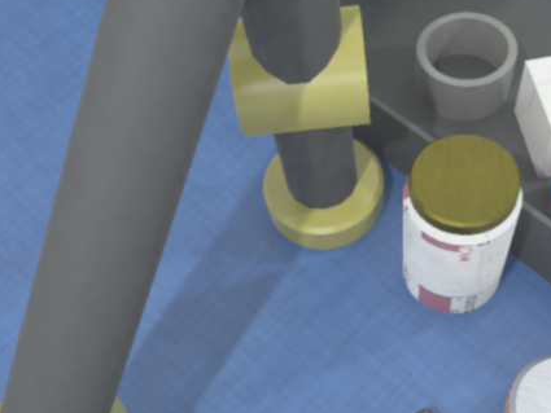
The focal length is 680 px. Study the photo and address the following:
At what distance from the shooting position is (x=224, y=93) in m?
0.70

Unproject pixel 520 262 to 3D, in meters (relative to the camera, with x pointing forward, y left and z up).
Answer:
(0.553, -0.206, -0.047)

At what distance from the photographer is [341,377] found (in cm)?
52.9

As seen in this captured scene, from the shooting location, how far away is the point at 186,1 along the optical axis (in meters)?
0.31

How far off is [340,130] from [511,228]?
5.54 inches

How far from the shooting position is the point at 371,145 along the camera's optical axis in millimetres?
629

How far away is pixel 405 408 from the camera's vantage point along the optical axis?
508 mm

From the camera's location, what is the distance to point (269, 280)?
584 millimetres

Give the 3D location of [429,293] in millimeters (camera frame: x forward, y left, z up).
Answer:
(516, -120, -67)

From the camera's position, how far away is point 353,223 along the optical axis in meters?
0.56

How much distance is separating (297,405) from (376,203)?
0.18 meters

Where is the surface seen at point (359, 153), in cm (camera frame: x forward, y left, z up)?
(59.4, -7.4, 4.7)

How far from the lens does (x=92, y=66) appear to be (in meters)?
0.33

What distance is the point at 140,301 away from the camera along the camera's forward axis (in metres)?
0.38
